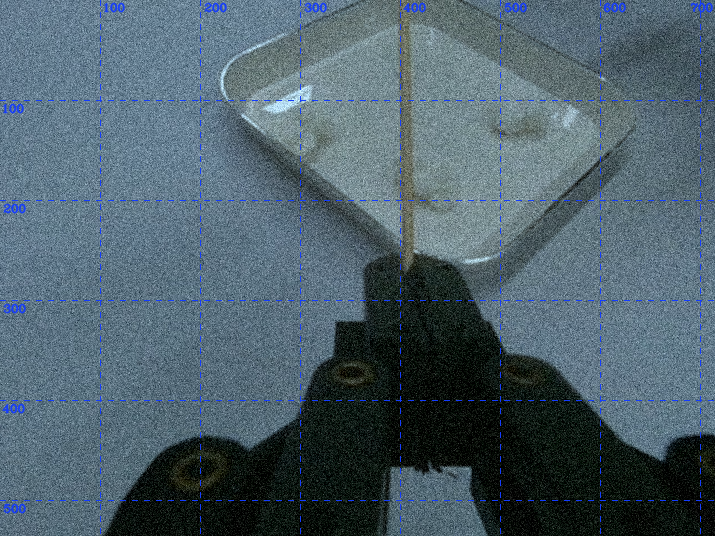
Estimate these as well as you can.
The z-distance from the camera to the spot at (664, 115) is twenty-five centimetres.
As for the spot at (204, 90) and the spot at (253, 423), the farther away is the spot at (204, 90).
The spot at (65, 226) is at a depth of eighteen centimetres.
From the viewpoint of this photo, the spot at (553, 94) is twenty-five centimetres away.
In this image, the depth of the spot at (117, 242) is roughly eighteen centimetres.
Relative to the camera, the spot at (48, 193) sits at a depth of nineteen centimetres.
